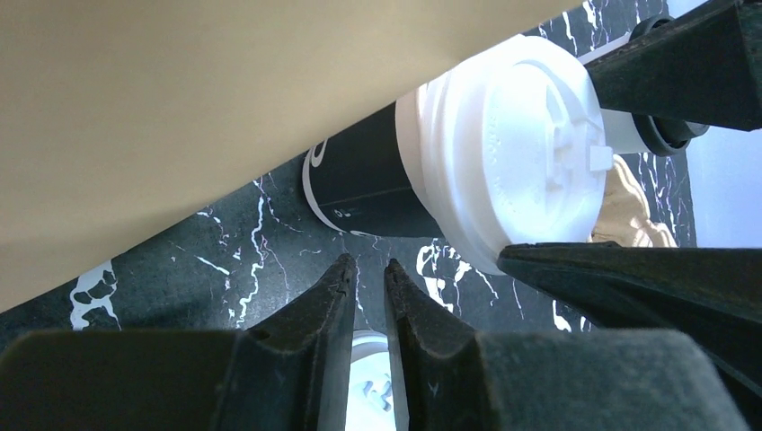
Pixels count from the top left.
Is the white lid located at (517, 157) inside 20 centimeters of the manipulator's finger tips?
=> yes
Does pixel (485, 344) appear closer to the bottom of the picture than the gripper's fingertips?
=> yes
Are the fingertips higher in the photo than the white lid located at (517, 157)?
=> no
